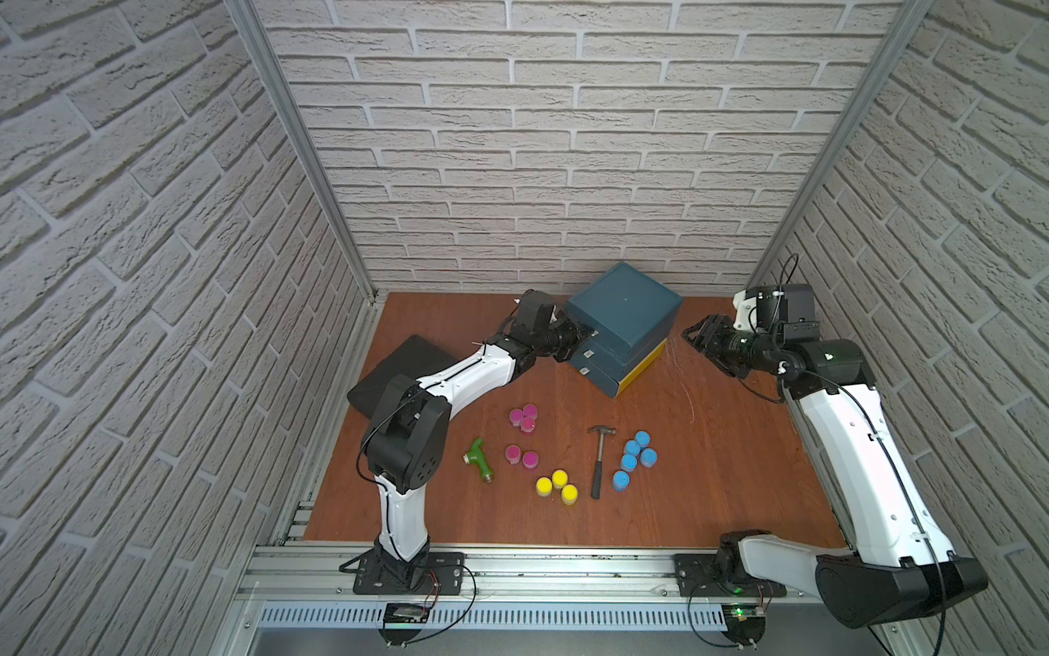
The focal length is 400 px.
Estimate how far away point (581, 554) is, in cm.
79.2
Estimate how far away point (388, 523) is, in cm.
59.4
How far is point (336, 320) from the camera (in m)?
1.082
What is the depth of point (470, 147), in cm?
91.7
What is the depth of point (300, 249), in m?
0.910
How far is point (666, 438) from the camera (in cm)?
94.0
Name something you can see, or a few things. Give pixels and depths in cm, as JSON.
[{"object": "green toy drill", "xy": [476, 456], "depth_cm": 88.8}, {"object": "black tool case", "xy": [392, 364], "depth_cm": 101.3}, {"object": "steel claw hammer", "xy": [602, 430], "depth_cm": 93.4}]
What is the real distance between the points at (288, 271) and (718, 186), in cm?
102.9
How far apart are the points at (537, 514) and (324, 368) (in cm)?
65.4
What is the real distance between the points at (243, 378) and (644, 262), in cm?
101.9
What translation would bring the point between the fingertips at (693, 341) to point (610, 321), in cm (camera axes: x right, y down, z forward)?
-12.9, -4.1, 13.7
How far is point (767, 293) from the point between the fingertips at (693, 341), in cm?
20.7
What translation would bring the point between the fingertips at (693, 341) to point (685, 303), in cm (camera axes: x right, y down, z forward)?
5.8, -8.5, 19.5
